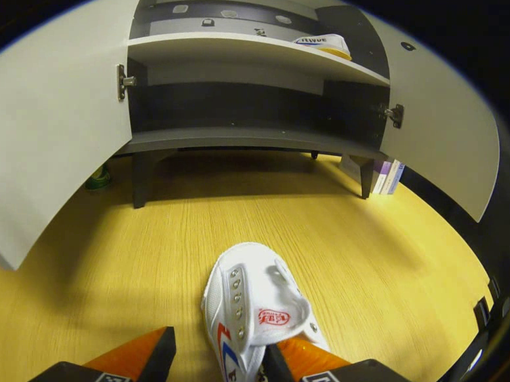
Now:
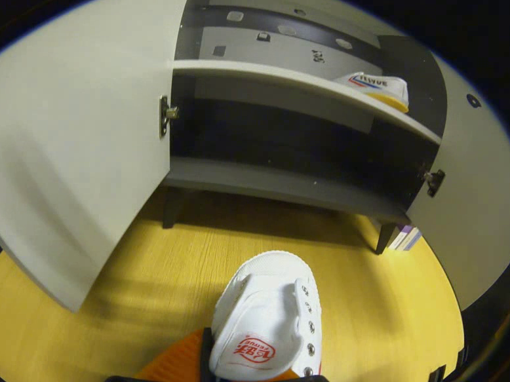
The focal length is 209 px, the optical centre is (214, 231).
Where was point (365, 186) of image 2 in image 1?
[332, 134]
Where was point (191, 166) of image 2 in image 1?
[155, 133]
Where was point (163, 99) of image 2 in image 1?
[120, 67]
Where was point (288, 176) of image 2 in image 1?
[254, 129]
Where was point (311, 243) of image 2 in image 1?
[295, 196]
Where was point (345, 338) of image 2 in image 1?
[371, 280]
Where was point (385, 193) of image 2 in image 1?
[353, 138]
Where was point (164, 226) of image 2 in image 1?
[136, 206]
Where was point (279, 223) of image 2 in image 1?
[256, 185]
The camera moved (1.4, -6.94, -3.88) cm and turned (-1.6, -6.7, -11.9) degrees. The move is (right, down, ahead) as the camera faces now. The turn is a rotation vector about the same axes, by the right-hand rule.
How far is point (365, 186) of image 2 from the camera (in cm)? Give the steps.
Same point in image 1: (332, 134)
Lens distortion: too large to triangulate
Depth by eye ≈ 33.1 cm
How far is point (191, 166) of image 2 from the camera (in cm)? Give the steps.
Same point in image 1: (155, 133)
Lens distortion: too large to triangulate
Depth by eye ≈ 31.6 cm
